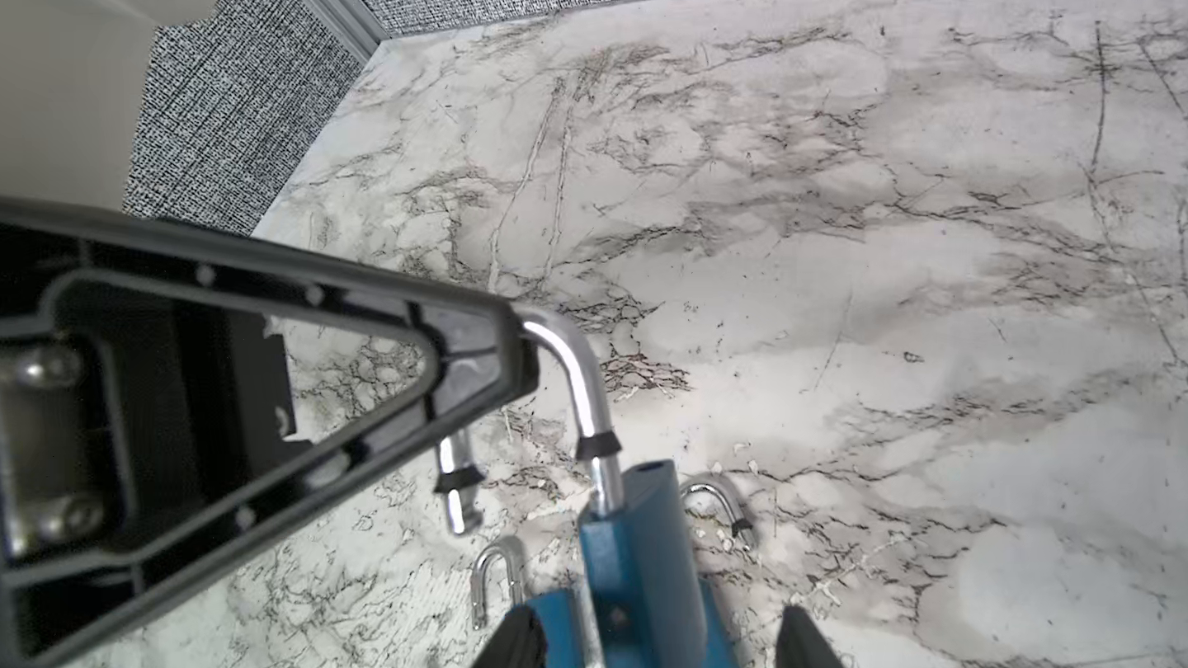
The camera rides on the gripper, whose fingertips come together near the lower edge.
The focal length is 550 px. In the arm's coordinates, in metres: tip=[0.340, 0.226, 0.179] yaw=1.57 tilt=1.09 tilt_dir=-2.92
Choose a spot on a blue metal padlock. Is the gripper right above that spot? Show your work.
Blue metal padlock: pixel (647, 598)
Spot straight below the gripper: (653, 638)
Gap right in the image ≈ 0.005 m
Gap up in the image ≈ 0.004 m
Image right, in the arm's axes = (cos(yaw), sin(yaw)) = (cos(1.57), sin(1.57)) = (0.001, 1.000)
Image up, in the arm's axes = (-sin(yaw), cos(yaw)) = (-1.000, 0.001)
Move = gap right * image right + gap up * image up = 0.005 * (0.001, 1.000) + 0.004 * (-1.000, 0.001) = (-0.004, 0.005) m
New position = tip + move = (0.340, 0.226) + (-0.004, 0.005) = (0.336, 0.231) m
Distance to move = sqrt((-0.004)^2 + 0.005^2) = 0.006 m
Lined up (within 0.02 m)? 0.006 < 0.02, so yes
